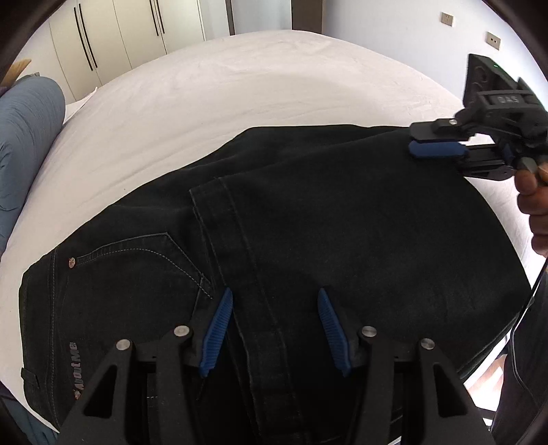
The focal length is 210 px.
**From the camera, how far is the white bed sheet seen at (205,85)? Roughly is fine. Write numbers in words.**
three hundred twenty millimetres

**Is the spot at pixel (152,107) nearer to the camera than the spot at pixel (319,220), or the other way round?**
the spot at pixel (319,220)

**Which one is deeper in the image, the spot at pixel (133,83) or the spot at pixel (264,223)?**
the spot at pixel (133,83)

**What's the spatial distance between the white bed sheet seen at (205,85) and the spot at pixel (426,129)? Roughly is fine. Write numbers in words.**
three hundred eighty millimetres

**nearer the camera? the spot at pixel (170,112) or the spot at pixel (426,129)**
the spot at pixel (426,129)

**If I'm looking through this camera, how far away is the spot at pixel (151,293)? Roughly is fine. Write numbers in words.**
one hundred thirty-four millimetres

